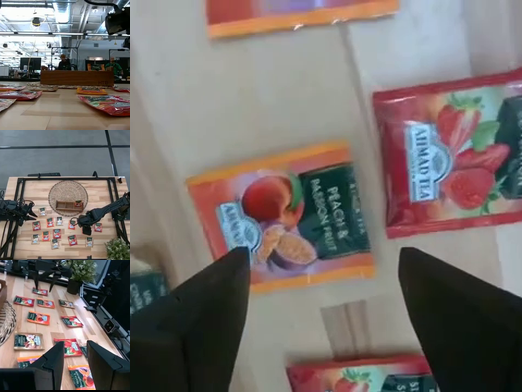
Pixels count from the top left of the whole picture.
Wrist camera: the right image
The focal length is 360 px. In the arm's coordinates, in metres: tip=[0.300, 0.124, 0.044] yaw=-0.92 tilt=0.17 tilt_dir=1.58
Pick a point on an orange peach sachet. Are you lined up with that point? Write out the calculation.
Orange peach sachet: at (280, 216)
Where the gripper would land: (330, 209)
Offset right in the image ~ -0.023 m
Offset up in the image ~ -0.004 m
Image right, in the arm's axes = (cos(yaw), sin(yaw)) = (cos(-0.92), sin(-0.92)) = (0.606, -0.796)
Image up, in the arm's axes = (-sin(yaw), cos(yaw)) = (0.796, 0.606)
Move = offset right * image right + offset up * image up = -0.023 * (0.606, -0.796) + (-0.004) * (0.796, 0.606) = (-0.017, 0.016) m
Goal = tip + move = (0.300, 0.124) + (-0.017, 0.016) = (0.283, 0.140) m
Length of the move = sqrt((-0.017)**2 + 0.016**2) = 0.023 m
Lined up (within 0.02 m)? 0.023 >= 0.02, so no
